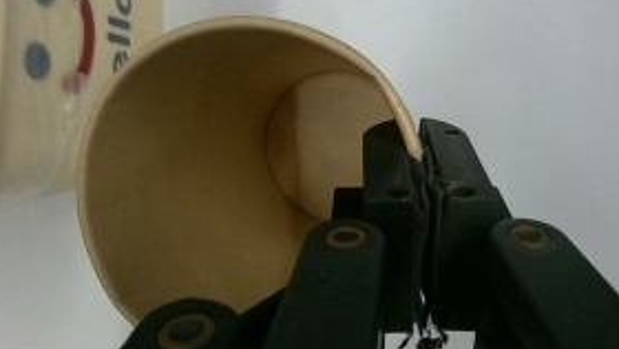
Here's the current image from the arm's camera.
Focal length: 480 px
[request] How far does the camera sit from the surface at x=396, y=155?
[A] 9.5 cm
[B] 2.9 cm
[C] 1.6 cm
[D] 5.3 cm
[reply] A
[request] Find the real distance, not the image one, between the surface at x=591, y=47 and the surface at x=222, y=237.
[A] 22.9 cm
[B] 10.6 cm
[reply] A
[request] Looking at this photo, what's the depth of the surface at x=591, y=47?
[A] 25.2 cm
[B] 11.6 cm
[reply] A
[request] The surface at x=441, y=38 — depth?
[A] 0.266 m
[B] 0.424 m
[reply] A
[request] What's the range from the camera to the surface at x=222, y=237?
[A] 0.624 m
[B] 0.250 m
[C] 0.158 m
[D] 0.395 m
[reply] C
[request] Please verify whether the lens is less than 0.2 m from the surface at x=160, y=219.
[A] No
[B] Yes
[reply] B
